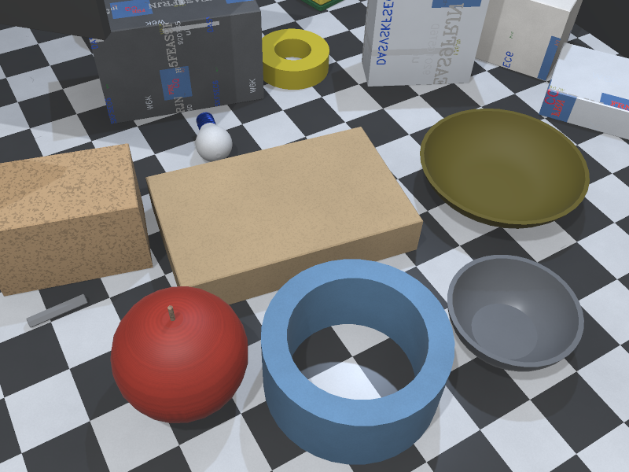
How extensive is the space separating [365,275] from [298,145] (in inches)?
5.36

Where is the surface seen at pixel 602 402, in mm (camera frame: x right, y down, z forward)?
(168, 97, 389)

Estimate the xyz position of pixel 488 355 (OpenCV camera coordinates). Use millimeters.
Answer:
(97, 67, 373)

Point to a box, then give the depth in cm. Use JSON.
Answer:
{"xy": [178, 56], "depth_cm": 50.7}

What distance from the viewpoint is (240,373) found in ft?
1.15

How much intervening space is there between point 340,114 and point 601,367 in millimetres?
279

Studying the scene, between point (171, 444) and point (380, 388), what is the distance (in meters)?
0.12

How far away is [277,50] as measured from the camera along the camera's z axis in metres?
0.59

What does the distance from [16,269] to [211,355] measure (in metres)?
0.16

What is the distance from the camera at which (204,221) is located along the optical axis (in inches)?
16.92

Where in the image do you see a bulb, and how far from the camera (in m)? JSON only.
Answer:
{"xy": [211, 139], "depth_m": 0.490}

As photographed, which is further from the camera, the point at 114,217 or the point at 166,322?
the point at 114,217

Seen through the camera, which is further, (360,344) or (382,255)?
(382,255)

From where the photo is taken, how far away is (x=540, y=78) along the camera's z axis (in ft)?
1.94

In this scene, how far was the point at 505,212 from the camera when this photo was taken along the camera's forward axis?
0.48 meters

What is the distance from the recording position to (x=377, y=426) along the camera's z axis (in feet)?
1.07

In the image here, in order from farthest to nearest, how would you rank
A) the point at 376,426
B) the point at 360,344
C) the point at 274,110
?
the point at 274,110 → the point at 360,344 → the point at 376,426

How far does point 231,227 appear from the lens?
1.401 feet

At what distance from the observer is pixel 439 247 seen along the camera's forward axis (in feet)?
1.51
